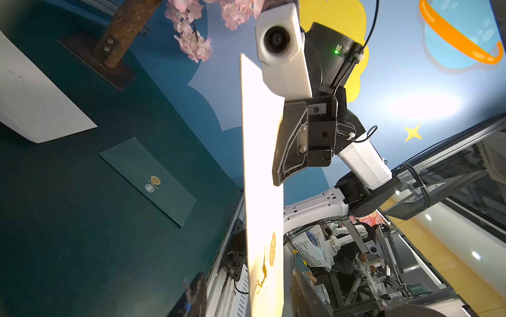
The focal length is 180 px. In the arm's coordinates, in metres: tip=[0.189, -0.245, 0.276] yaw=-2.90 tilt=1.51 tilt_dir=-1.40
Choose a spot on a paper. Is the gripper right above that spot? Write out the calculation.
Paper: pixel (39, 112)
Where the gripper would land: below the image
Gap right in the image ≈ -0.238 m
Gap up in the image ≈ 0.247 m
Image right, in the arm's axes = (cos(yaw), sin(yaw)) = (cos(-2.90), sin(-2.90)) = (-0.971, -0.239)
Image up, in the arm's axes = (-sin(yaw), cos(yaw)) = (0.239, -0.971)
Move = gap right × image right + gap up × image up = -0.238 × (-0.971, -0.239) + 0.247 × (0.239, -0.971) = (0.290, -0.183) m
Goal = tip + move = (0.189, -0.245) + (0.290, -0.183) = (0.479, -0.428) m
Length of the move = √(0.290² + (-0.183)²) = 0.343 m
Lined up (within 0.02 m)? 0.343 ≥ 0.02, so no
